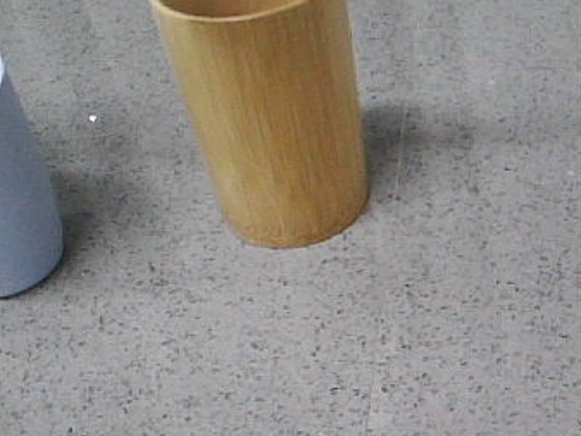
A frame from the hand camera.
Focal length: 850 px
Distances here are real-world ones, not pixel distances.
the spot at [83, 362] ↔ the spot at [373, 290] distance: 5 inches
depth of the spot at [23, 273]: 17 inches
Distance (the spot at [23, 273], the spot at [454, 288]): 8 inches
the spot at [454, 288] observed depth: 15 inches
the spot at [550, 383] to the spot at [347, 383] straight line: 3 inches
the spot at [545, 311] depth estimate: 15 inches
viewer distance to the spot at [550, 383]: 14 inches
the spot at [347, 383] z-depth: 14 inches
